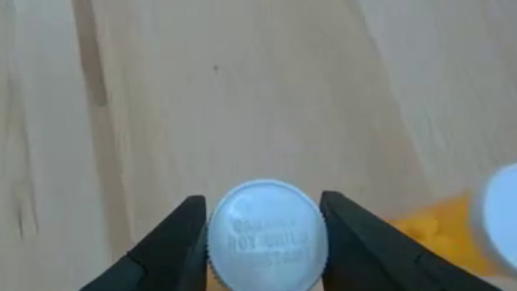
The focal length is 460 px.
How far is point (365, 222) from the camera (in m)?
0.089
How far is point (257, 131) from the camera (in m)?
0.170
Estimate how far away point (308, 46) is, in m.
0.183
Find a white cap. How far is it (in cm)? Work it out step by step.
Pixel: (267, 246)
Opposite edges: (223, 198), (311, 286)
Apparent size = √((311 − 223)² + (286 − 198)²) = 124 px
Real size ≈ 2.5 cm
Distance from the camera = focal length × real size ÷ apparent size = 460 × 2.5 ÷ 124 = 9.3 cm
